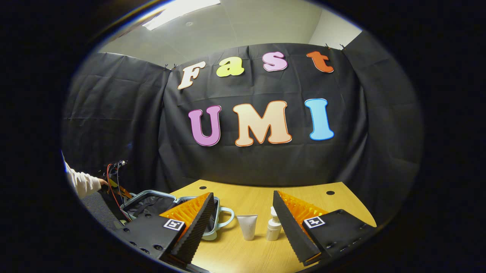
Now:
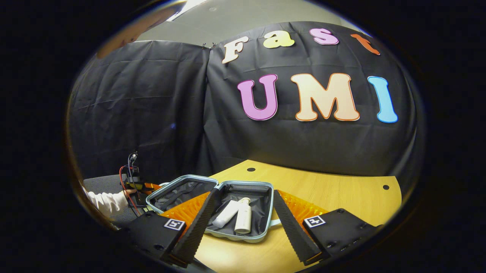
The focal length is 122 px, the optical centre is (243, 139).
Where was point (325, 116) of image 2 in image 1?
[260, 141]
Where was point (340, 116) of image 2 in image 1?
[273, 140]
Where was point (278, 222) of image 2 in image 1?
[225, 224]
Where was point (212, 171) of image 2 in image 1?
[169, 189]
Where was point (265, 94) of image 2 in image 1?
[210, 123]
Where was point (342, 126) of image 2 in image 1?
[276, 148]
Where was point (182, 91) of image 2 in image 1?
[141, 116]
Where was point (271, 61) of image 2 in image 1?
[219, 91]
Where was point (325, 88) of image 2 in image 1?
[261, 116]
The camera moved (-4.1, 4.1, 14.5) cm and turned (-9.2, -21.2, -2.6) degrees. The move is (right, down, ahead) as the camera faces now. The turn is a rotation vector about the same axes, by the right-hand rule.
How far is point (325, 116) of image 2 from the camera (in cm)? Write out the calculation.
Same point in image 1: (260, 141)
Lens distortion: too large to triangulate
Depth ≈ 51.4 cm
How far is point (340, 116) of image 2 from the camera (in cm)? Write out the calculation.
Same point in image 1: (273, 140)
Lens distortion: too large to triangulate
Depth ≈ 46.5 cm
